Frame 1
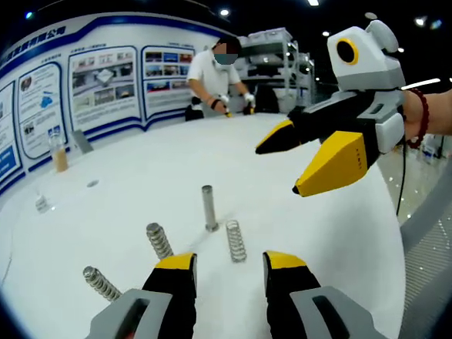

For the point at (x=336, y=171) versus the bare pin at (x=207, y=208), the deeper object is the bare pin at (x=207, y=208).
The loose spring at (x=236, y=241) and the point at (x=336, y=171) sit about 126 millimeters from each other.
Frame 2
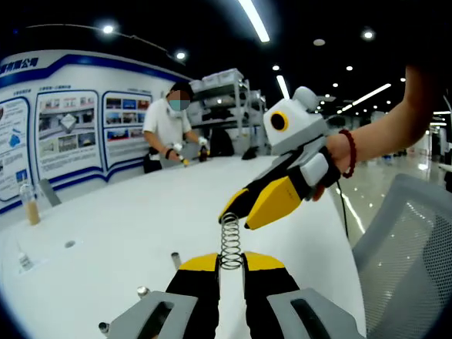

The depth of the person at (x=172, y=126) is 1457 millimeters.
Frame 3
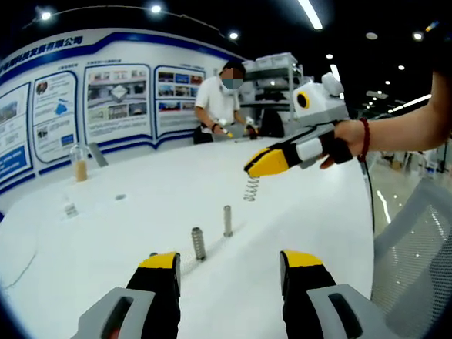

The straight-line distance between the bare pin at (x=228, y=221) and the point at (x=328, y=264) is 181 millimeters.
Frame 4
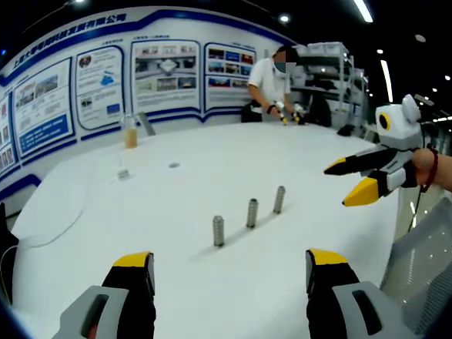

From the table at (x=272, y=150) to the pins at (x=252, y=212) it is 470 millimeters.
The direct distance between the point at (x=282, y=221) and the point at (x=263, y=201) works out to 72 millimeters.
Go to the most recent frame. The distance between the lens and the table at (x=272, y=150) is 674 millimeters.
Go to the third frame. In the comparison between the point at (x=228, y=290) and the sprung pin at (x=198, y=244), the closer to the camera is the point at (x=228, y=290).
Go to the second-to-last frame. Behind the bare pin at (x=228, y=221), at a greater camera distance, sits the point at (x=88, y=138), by 1171 millimeters.
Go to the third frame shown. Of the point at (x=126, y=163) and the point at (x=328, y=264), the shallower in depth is the point at (x=328, y=264).
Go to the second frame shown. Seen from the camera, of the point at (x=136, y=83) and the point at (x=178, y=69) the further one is the point at (x=178, y=69).
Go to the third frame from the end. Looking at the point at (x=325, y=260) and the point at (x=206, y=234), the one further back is the point at (x=206, y=234).
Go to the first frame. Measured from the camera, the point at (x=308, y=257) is 138 millimeters away.
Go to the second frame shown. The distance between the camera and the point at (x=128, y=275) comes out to 200 millimeters.
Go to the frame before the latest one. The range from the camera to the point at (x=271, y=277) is 178 millimeters.
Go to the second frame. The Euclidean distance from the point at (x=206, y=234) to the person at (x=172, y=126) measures 1332 millimeters.
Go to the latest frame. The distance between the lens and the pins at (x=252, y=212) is 259 millimeters.
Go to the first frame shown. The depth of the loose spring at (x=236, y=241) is 162 millimeters.
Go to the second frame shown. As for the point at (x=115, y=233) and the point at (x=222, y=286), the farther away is the point at (x=115, y=233).
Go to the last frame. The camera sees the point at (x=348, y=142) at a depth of 921 millimeters.
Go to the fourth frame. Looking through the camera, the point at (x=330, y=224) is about 262 millimeters away.
